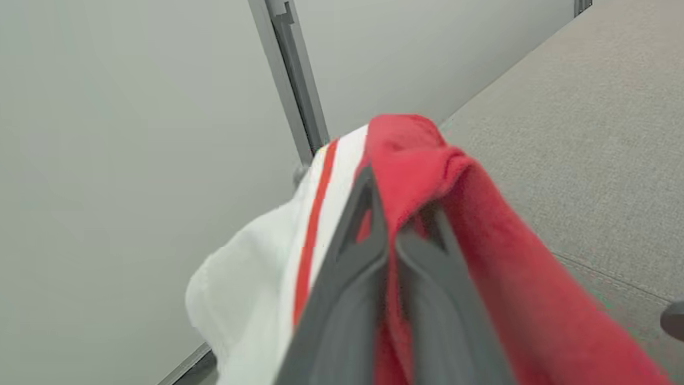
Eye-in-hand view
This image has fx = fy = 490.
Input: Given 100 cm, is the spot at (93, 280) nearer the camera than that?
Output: Yes.
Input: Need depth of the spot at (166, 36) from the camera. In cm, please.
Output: Around 63.1 cm.
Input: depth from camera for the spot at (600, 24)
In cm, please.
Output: Looks like 75.2 cm.
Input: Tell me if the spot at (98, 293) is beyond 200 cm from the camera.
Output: No.
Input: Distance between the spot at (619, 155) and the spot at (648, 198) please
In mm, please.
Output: Roughly 66 mm.
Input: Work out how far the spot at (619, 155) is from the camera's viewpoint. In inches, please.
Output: About 18.5 in.
